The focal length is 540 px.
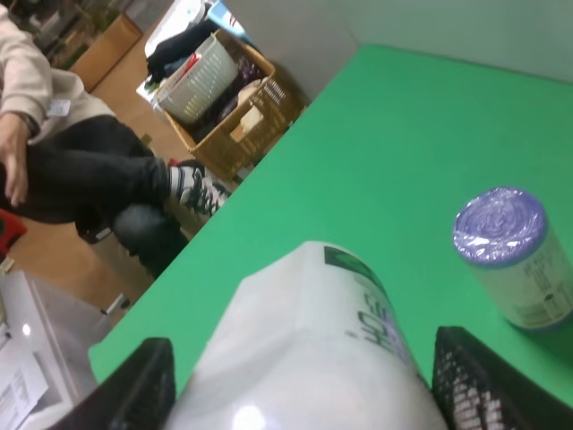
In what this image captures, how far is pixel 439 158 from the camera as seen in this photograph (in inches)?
23.91

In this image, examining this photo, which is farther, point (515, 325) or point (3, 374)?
point (3, 374)

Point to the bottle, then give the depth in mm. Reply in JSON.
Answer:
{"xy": [313, 358], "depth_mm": 107}

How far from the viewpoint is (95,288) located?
2219 millimetres

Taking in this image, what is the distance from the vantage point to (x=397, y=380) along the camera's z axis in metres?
0.108

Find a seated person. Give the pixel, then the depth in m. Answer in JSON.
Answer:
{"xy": [54, 170], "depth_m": 1.231}

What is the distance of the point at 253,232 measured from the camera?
2.347 ft

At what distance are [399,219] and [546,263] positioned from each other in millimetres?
225

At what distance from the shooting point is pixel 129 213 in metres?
1.322

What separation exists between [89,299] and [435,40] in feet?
6.164

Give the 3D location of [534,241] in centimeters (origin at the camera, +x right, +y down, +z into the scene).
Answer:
(16.1, 1.6, 35.9)

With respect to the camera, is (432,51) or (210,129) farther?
(210,129)

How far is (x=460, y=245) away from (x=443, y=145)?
0.255 m

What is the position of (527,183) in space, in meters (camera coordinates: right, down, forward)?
(0.230, -0.032, 0.528)

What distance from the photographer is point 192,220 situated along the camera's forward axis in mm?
1430

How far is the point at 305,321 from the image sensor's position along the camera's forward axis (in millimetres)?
120

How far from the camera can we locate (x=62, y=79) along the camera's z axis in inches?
55.85

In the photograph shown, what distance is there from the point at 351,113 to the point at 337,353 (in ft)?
2.150

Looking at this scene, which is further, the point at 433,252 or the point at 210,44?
the point at 210,44
